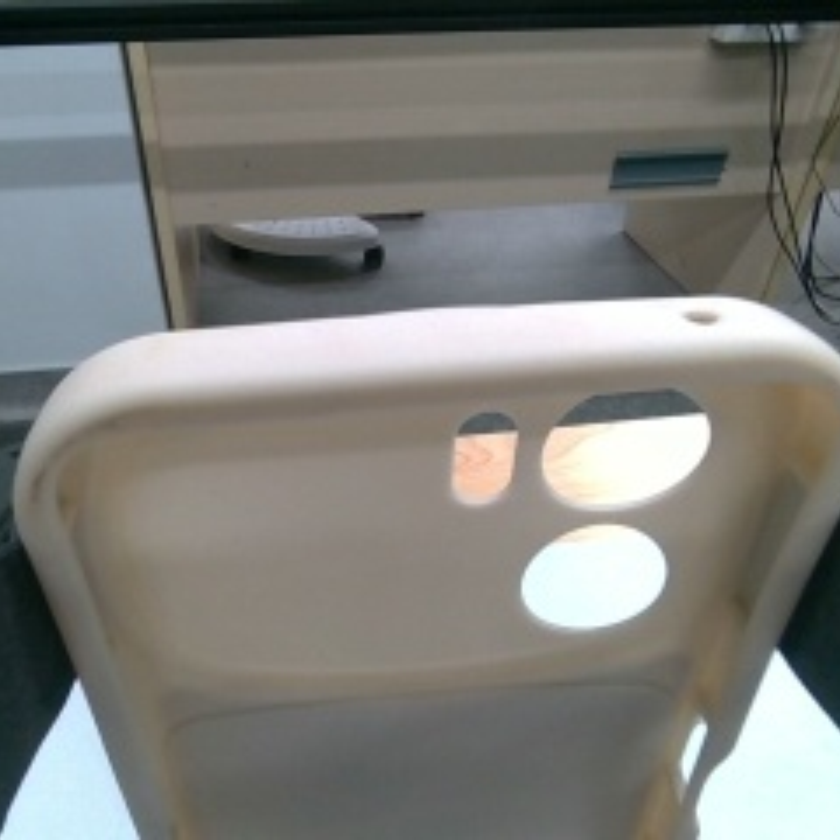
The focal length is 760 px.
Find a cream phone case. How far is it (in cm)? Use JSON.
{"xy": [355, 593], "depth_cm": 8.3}
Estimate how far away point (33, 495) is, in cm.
6.7
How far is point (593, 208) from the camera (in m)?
2.15
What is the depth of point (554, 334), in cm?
6.8
